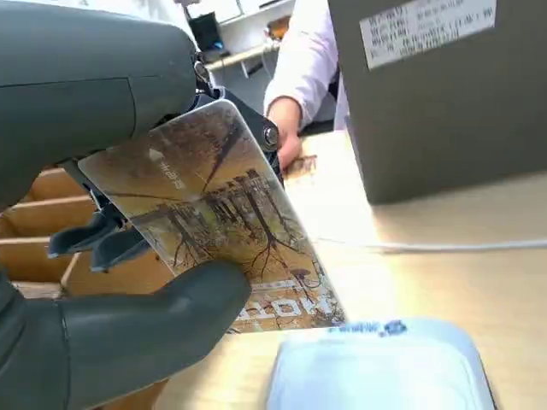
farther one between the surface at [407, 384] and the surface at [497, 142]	the surface at [497, 142]
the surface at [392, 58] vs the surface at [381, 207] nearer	the surface at [392, 58]
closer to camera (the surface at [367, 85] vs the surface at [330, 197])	the surface at [367, 85]
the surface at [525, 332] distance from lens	17 centimetres
